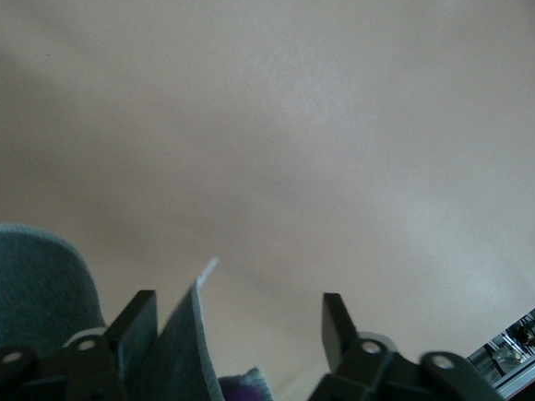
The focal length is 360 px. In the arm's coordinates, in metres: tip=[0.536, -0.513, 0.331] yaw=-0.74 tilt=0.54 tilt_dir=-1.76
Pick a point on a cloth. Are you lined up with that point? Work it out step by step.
Cloth: pixel (182, 350)
Where the gripper would land: (170, 102)
Gap right in the image ≈ -0.027 m (measured in the arm's xy plane; from this camera angle, the point appears right of the landing spot)
Gap up in the image ≈ 0.008 m (measured in the arm's xy plane; from this camera angle, the point appears below the landing spot)
Image right, in the arm's axes = (cos(yaw), sin(yaw)) = (cos(-0.74), sin(-0.74)) = (0.738, -0.674)
Image up, in the arm's axes = (-sin(yaw), cos(yaw)) = (0.674, 0.738)
Move = gap right × image right + gap up × image up = -0.027 × (0.738, -0.674) + 0.008 × (0.674, 0.738) = (-0.015, 0.024) m
Goal = tip + move = (0.536, -0.513) + (-0.015, 0.024) = (0.521, -0.489) m
Distance to move = √((-0.015)² + 0.024²) = 0.028 m
Lined up (within 0.02 m)? 0.028 ≥ 0.02, so no
